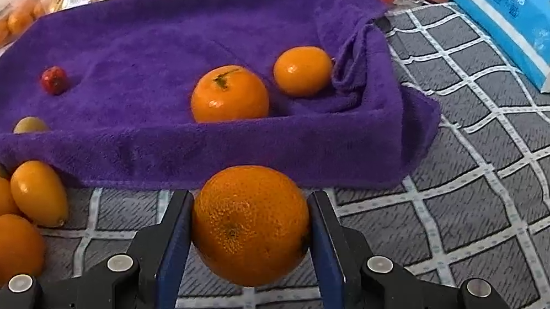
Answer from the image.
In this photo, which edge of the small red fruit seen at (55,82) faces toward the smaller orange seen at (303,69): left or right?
right

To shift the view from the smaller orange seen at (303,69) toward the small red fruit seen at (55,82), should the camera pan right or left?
left

